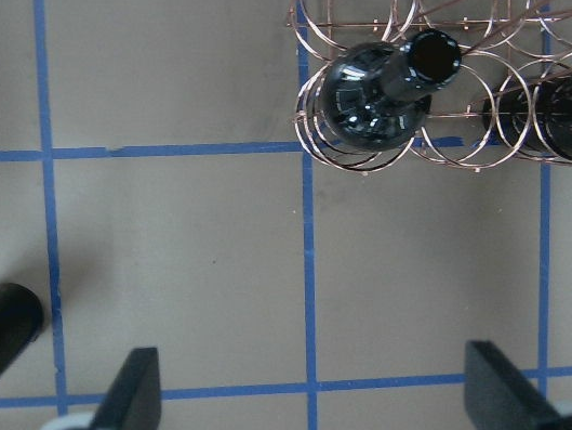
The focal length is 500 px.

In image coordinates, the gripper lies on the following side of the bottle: left.
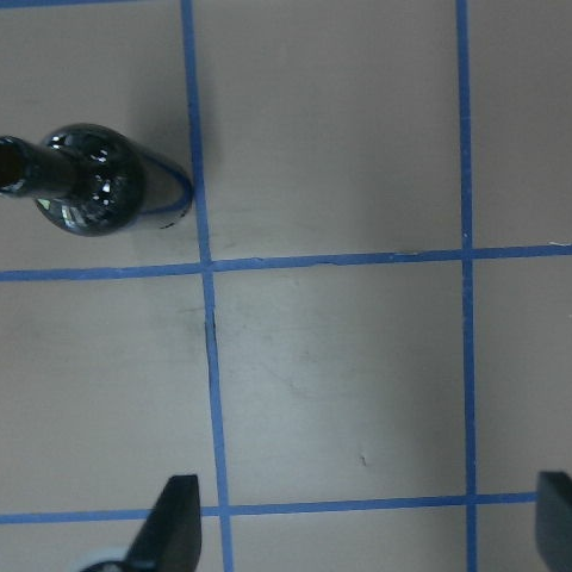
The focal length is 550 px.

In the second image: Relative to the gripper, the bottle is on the left.
